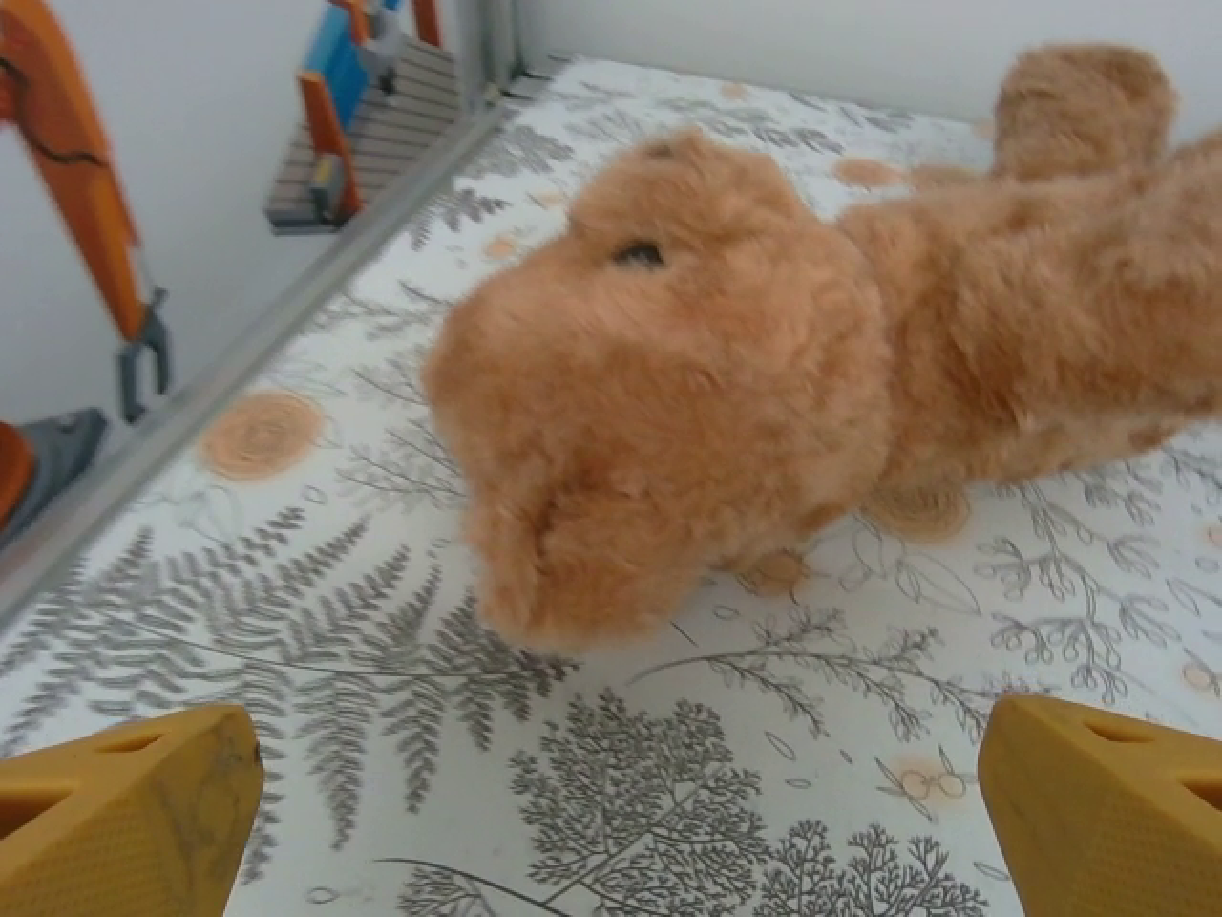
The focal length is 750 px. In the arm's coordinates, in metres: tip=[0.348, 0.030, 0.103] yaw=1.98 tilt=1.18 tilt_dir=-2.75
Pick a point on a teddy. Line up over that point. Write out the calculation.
Teddy: pixel (764, 344)
Spot straight below the gripper: (608, 912)
Error right in the image ≈ 0.034 m
Error up in the image ≈ 0.090 m
Image right, in the arm's axes = (cos(yaw), sin(yaw)) = (cos(1.98), sin(1.98)) = (-0.398, 0.917)
Image up, in the arm's axes = (-sin(yaw), cos(yaw)) = (-0.917, -0.398)
Move = error right × image right + error up × image up = 0.034 × (-0.398, 0.917) + 0.090 × (-0.917, -0.398) = (-0.096, -0.005) m
Target = tip + move = (0.348, 0.030) + (-0.096, -0.005) = (0.252, 0.025) m
Length of the move = √((-0.096)² + (-0.005)²) = 0.096 m
Lined up already (within 0.02 m)? 0.096 ≥ 0.02, so no
